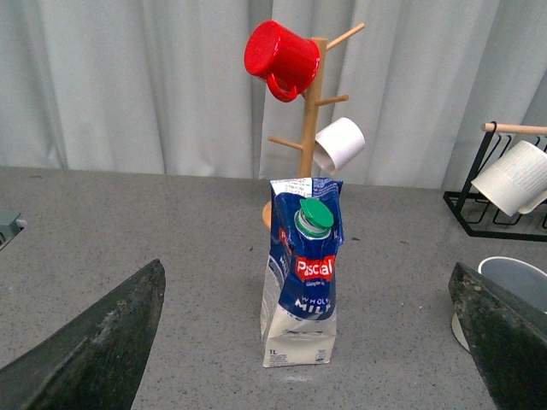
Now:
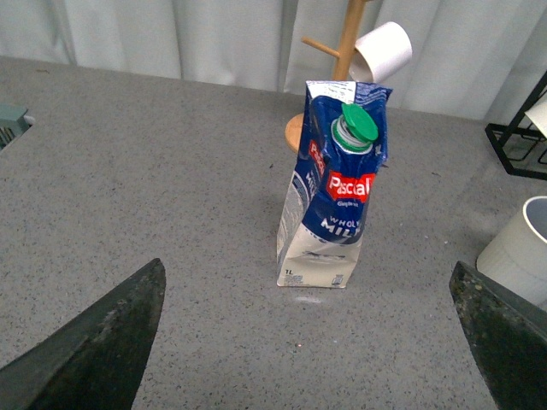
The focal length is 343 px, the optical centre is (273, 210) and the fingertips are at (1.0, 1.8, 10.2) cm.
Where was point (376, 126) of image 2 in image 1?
[332, 214]
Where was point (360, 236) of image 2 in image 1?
[332, 311]
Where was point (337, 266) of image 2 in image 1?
[317, 342]
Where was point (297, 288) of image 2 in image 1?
[282, 367]
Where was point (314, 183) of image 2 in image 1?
[287, 266]
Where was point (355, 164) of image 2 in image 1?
[318, 248]
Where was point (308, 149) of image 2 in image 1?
[278, 235]
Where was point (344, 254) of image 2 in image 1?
[322, 330]
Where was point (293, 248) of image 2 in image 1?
[274, 328]
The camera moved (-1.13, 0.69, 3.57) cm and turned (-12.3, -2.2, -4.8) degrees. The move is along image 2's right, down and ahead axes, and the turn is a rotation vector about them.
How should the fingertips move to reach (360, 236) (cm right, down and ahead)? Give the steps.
In image 1: (332, 311)
Lens distortion: small
Without the rotation = (332, 311) rotated by (12.3, 2.2, 4.8) degrees = (338, 240)
Shift in x = 338 - 360 = -22 px
Pixels from centre = 338 - 273 = 65 px
Depth = (focal length * move right - pixels from centre * move ahead) / shift = (343 * (-1.13) - 65 * 3.57) / (-22) = (-387.59 - 232.05) / (-22) = -619.64 / (-22) = 28.2 cm
Right of the camera = (x - centre x) * depth / focal length = (360 - 273) * 28.2 / 343 = 7.2 cm
Down from the camera = (y - centre y) * depth / focal length = (236 - 210) * 28.2 / 343 = 2.1 cm
Offset = (right, down, depth) - fingertips = (7.2, 2.1, 28.2) - (1.0, 1.8, 10.2) = (6.2, 0.3, 18.0) cm
Between the fingers? no
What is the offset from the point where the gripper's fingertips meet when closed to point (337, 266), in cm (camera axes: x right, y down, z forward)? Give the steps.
In image 1: (317, 342)
Lens distortion: small
Without the rotation = (317, 342) rotated by (12.3, 2.2, 4.8) degrees = (320, 267)
Shift in x = 320 - 337 = -17 px
Pixels from centre = 320 - 273 = 47 px
Depth = (focal length * move right - pixels from centre * move ahead) / shift = (343 * (-1.13) - 47 * 3.57) / (-17) = (-387.59 - 167.79) / (-17) = -555.38 / (-17) = 32.7 cm
Right of the camera = (x - centre x) * depth / focal length = (337 - 273) * 32.7 / 343 = 6.1 cm
Down from the camera = (y - centre y) * depth / focal length = (266 - 210) * 32.7 / 343 = 5.3 cm
Offset = (right, down, depth) - fingertips = (6.1, 5.3, 32.7) - (1.0, 1.8, 10.2) = (5.1, 3.5, 22.5) cm
Between the fingers? no
